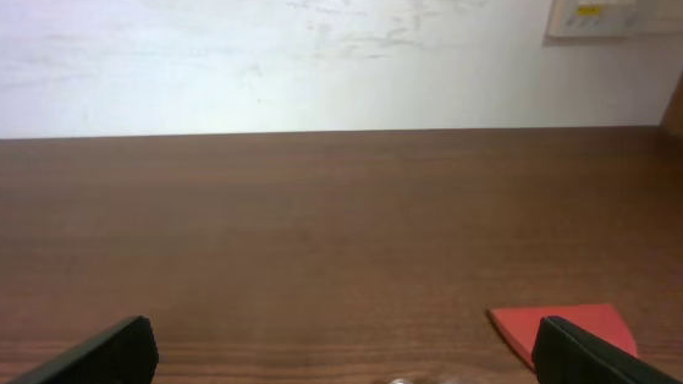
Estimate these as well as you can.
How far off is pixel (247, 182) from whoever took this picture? around 49.5 centimetres
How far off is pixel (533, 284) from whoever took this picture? around 34.5 centimetres
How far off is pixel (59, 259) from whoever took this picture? around 37.4 centimetres
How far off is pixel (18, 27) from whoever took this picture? around 52.9 centimetres
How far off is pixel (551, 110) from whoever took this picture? around 62.6 centimetres
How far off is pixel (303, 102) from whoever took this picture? around 60.3 centimetres
